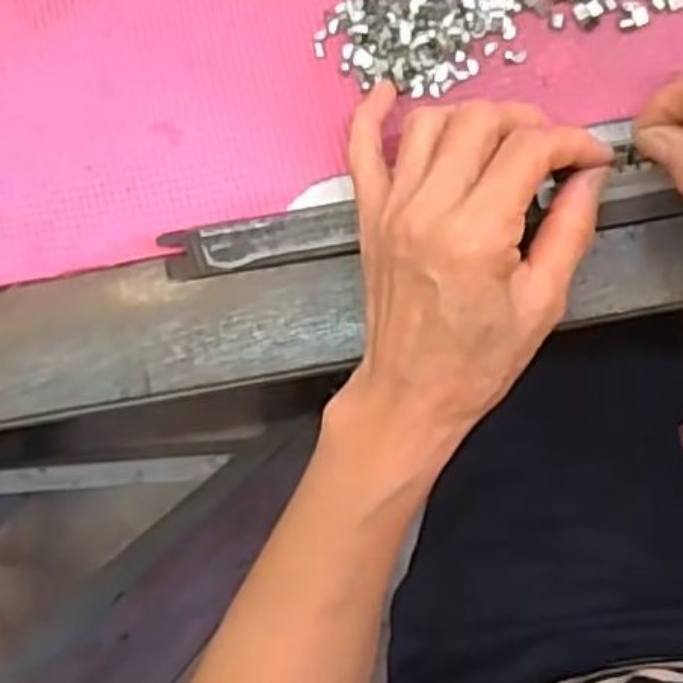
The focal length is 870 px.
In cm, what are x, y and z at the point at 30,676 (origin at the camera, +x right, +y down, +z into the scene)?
(-19.1, 20.7, 59.0)

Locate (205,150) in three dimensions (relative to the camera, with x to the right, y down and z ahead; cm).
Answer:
(-5.8, -8.4, 38.1)

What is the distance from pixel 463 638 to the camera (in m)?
0.544

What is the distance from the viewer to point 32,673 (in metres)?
0.591

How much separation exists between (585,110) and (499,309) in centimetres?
10.9

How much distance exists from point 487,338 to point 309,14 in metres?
0.169

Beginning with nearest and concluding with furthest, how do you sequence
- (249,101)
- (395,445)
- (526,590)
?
(395,445) < (249,101) < (526,590)

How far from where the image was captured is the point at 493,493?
1.856 feet

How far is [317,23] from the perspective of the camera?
0.371 meters

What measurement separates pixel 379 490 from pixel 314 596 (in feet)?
0.156

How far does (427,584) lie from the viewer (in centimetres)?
57.1

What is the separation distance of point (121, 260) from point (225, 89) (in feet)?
0.286

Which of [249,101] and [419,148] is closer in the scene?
[419,148]

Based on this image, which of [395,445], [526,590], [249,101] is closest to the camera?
[395,445]

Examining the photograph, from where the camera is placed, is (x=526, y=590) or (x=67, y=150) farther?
(x=526, y=590)

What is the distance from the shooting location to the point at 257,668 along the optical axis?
34.1 centimetres

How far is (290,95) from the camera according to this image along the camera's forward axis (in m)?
0.374

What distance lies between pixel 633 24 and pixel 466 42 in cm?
7.0

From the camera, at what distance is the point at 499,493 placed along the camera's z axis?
56.4 cm

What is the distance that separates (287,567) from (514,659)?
0.788ft

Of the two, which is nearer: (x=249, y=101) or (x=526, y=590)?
(x=249, y=101)

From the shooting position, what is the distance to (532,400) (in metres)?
0.562

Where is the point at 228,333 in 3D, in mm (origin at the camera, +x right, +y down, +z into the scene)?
(-48, -5, 389)
